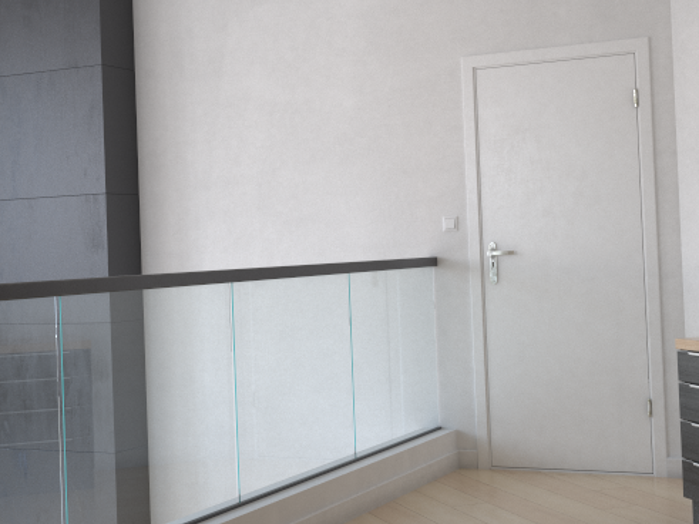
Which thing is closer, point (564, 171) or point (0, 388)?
point (0, 388)

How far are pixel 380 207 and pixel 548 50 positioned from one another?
4.00ft

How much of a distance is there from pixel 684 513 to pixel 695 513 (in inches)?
9.3

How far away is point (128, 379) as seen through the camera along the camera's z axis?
423cm

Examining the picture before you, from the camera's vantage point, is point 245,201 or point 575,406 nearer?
point 575,406

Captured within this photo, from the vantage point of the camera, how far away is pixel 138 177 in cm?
745

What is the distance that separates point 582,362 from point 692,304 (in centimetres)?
63

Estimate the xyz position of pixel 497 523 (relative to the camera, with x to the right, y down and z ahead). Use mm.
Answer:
(614, 1081, 5269)

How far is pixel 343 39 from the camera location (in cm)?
683

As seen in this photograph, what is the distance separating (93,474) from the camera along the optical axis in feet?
13.3

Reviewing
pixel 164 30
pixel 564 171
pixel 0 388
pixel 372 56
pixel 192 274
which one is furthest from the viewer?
pixel 164 30

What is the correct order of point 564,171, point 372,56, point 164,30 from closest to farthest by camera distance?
point 564,171 < point 372,56 < point 164,30

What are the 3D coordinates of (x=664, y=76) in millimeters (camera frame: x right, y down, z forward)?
(1523, -899, 6068)

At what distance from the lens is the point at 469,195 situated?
6521 mm

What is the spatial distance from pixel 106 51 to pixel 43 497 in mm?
3892

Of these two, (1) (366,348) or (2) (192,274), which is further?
(1) (366,348)

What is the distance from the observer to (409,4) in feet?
21.8

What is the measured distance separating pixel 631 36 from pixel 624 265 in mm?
1123

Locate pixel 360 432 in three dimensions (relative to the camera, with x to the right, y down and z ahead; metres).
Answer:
(0.05, 0.78, 5.80)

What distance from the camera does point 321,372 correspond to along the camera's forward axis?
17.9ft

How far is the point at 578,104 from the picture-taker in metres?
6.26

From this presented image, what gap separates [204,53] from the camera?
284 inches

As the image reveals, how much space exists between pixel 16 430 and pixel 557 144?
3.45 metres
